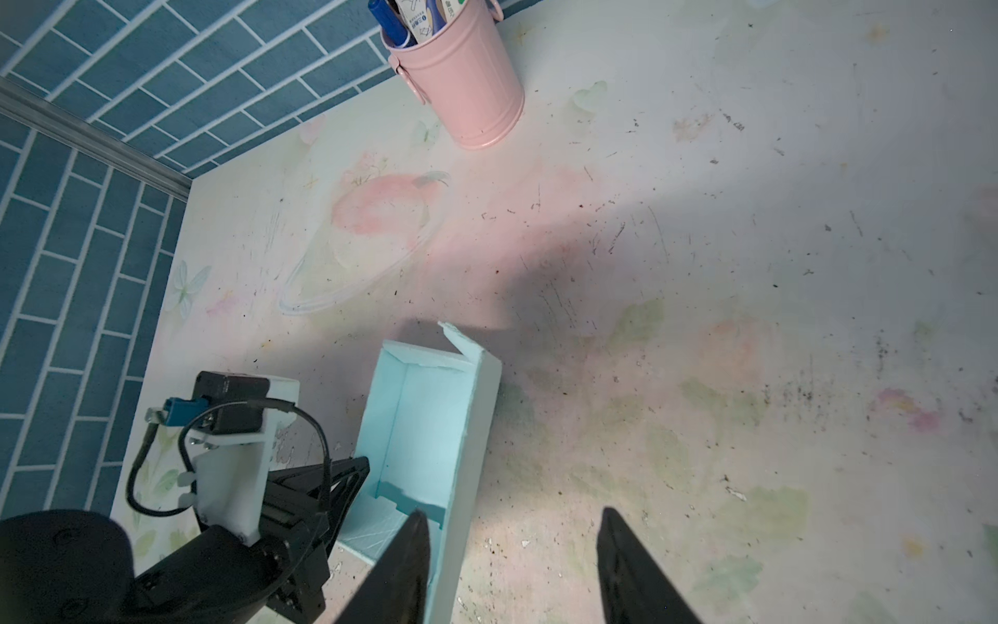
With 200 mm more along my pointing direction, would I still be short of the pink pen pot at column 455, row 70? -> yes
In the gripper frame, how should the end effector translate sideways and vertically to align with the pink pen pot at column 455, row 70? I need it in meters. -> 0.041 to the left, 0.136 up
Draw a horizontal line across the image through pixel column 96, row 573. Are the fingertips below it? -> no
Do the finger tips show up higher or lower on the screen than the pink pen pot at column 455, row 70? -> lower
